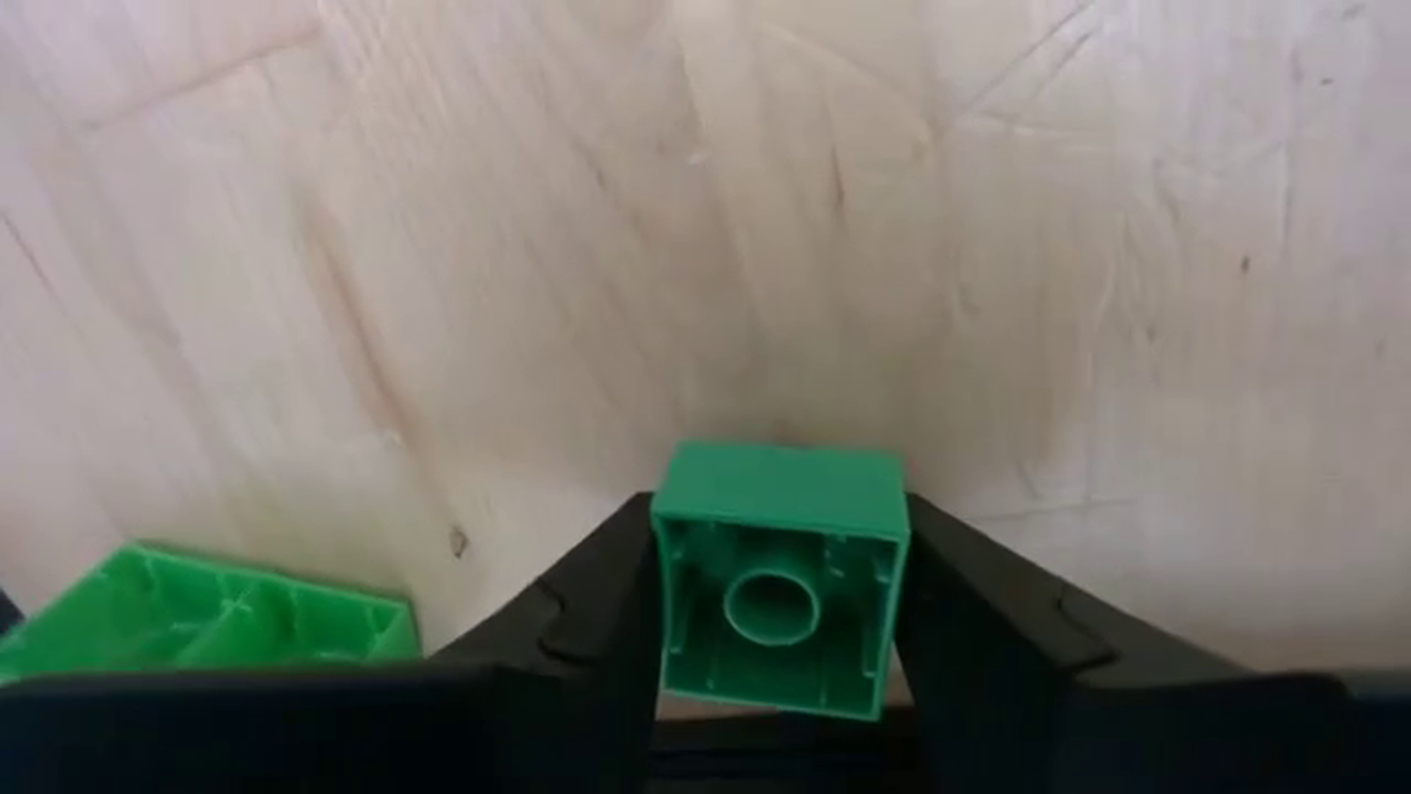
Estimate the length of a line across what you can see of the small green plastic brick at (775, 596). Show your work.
Actual size ~ 3.2 cm
Opposite edges: (768, 705), (786, 447)
Size in the image = sqrt((786 - 768)**2 + (705 - 447)**2) = 259 px
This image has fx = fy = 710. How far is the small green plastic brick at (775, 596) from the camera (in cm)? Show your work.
Depth = focal length * actual size / size in the image = 710 * 3.2 / 259 = 8.8 cm
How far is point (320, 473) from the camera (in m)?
0.107
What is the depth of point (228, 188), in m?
0.092
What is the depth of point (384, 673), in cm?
3.5
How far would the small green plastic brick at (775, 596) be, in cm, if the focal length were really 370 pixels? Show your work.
Depth = focal length * actual size / size in the image = 370 * 3.2 / 259 = 4.6 cm
